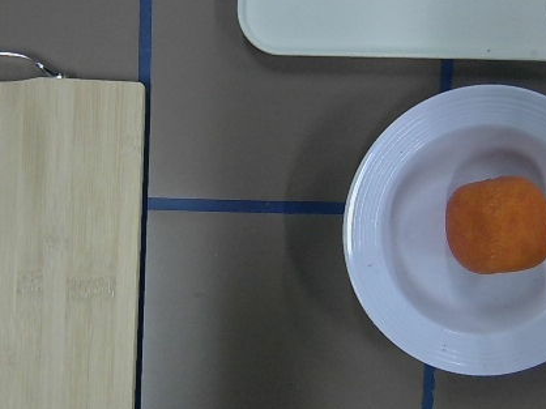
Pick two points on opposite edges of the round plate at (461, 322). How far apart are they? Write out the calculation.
True span ≈ 22.1 cm
Edge pixels: (429, 364), (541, 96)
Apparent span = √((541 − 429)² + (364 − 96)²) = 290 px
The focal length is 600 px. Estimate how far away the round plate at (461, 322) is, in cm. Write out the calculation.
Depth = focal length × true span ÷ apparent span = 600 × 22.1 ÷ 290 = 45.7 cm
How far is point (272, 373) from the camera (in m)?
0.494
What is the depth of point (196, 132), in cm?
48.0
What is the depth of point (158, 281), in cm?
48.6
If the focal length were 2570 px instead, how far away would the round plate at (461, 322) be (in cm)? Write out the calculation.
Depth = focal length × true span ÷ apparent span = 2570 × 22.1 ÷ 290 = 195.9 cm
